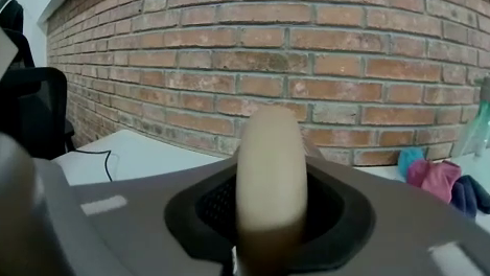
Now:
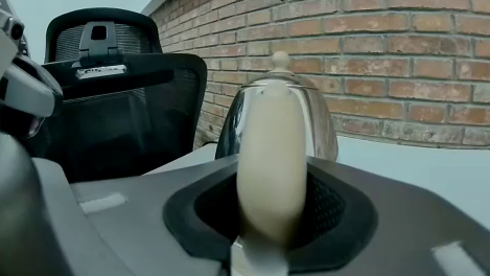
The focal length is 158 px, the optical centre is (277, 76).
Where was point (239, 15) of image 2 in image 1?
[111, 22]
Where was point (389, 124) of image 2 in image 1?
[222, 140]
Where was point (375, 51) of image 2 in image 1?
[204, 67]
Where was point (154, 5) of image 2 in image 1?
[57, 2]
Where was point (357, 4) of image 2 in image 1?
[193, 18]
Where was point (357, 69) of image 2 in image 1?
[190, 84]
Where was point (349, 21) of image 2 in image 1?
[184, 35]
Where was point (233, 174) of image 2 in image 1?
on the gripper
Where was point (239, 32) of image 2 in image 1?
[109, 41]
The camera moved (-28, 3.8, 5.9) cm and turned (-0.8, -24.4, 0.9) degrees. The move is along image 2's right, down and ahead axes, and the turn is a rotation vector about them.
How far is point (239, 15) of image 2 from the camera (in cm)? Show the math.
Match in image 1: (111, 22)
Lens distortion: too large to triangulate
Depth by eye ≈ 63.5 cm
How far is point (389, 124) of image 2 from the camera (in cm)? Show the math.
Match in image 1: (222, 140)
Lens distortion: too large to triangulate
Depth by eye ≈ 38.5 cm
